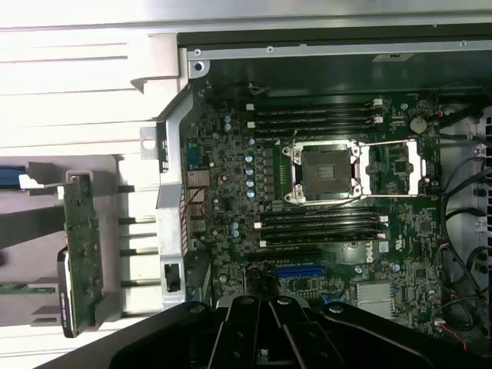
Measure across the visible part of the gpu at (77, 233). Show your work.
Real size ≈ 16.4 cm
Edge pixels: (75, 175), (82, 331)
Size in the image = sqrt((82 - 75)^2 + (331 - 175)^2) = 156 px
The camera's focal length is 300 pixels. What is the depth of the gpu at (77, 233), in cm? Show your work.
Depth = focal length * real size / size in the image = 300 * 16.4 / 156 = 31.5 cm
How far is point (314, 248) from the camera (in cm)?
36.4
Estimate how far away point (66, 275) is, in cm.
29.5
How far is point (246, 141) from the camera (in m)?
0.357
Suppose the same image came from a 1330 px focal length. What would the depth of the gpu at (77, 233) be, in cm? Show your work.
Depth = focal length * real size / size in the image = 1330 * 16.4 / 156 = 139.8 cm
